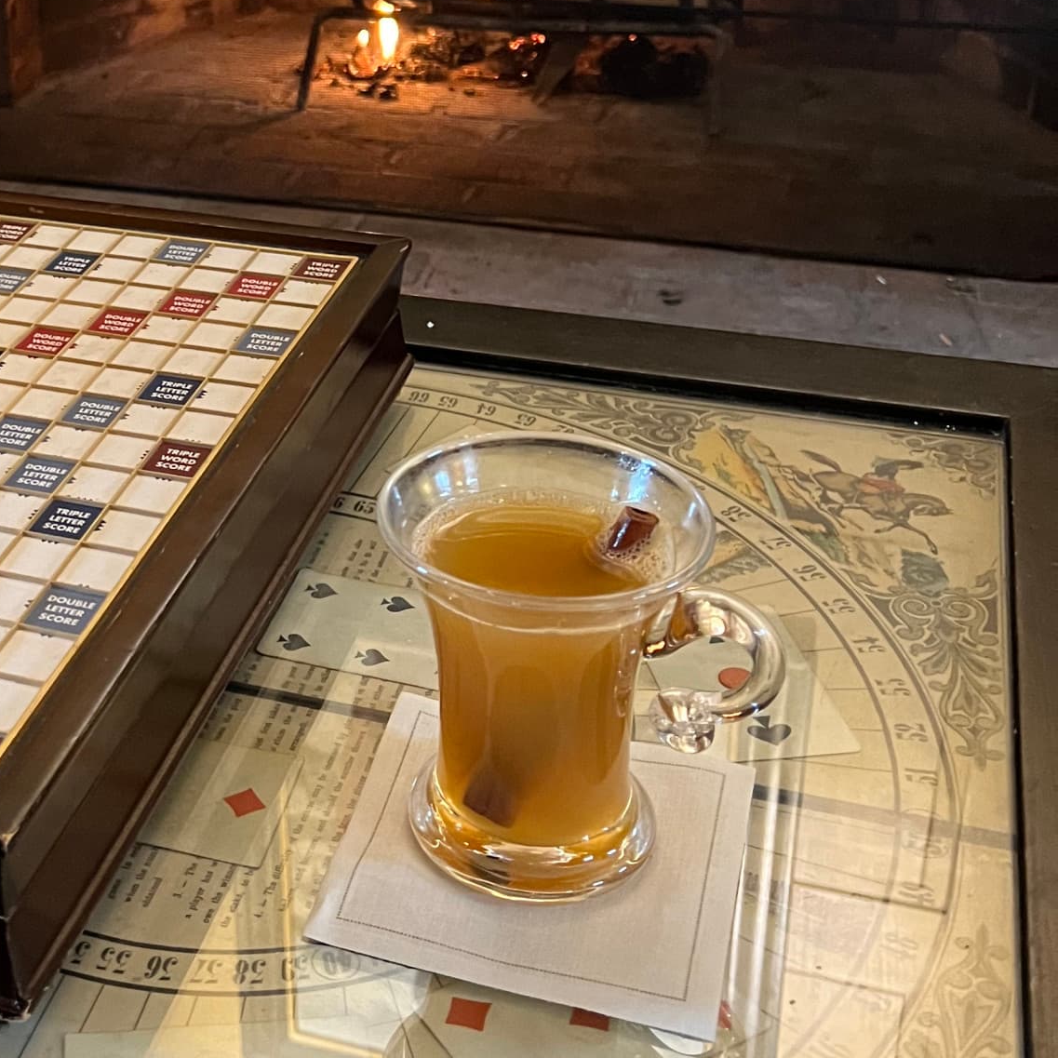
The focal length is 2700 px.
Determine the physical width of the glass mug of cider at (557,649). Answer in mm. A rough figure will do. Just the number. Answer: 96
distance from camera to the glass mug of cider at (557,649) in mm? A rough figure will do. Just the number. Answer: 734
